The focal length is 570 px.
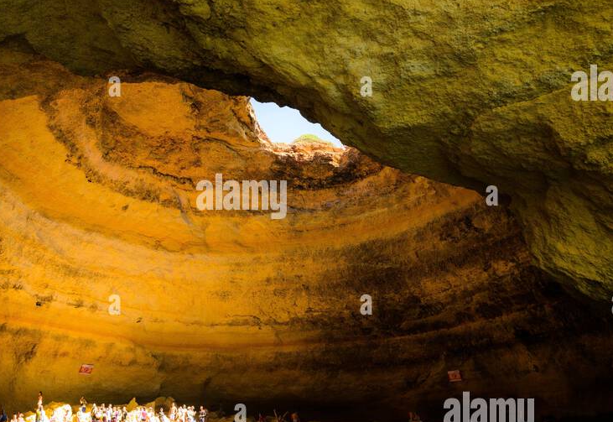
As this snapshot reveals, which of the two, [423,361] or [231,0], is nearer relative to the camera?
[231,0]

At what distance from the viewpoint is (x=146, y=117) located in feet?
58.7

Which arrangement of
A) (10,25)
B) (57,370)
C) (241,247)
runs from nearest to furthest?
(10,25)
(57,370)
(241,247)

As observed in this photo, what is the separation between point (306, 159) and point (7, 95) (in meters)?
12.4

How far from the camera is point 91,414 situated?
1742 centimetres

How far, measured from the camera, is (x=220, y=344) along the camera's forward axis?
69.7 feet

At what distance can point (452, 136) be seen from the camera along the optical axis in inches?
317

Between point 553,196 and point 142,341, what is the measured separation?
1593 cm

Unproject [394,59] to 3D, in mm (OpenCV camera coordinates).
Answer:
(1043, -1846, 7205)

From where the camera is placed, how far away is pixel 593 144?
7.40 meters

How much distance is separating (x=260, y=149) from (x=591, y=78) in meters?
14.4

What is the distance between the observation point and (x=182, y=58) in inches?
329

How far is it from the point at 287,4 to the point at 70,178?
12.5m

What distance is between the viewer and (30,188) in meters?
16.5

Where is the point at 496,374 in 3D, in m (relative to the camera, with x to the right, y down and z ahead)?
(5.97, 5.25, 18.74)

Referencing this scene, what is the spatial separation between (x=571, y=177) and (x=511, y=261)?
10.00 metres

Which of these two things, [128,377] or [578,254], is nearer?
[578,254]

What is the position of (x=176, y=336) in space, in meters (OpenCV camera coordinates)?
(-4.92, 4.74, 20.77)

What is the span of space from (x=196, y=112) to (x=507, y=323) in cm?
1195

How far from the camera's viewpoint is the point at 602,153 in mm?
7409

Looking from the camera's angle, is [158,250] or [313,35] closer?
[313,35]

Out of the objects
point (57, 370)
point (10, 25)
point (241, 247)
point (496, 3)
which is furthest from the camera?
point (241, 247)

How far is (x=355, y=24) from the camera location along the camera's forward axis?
6.98 m
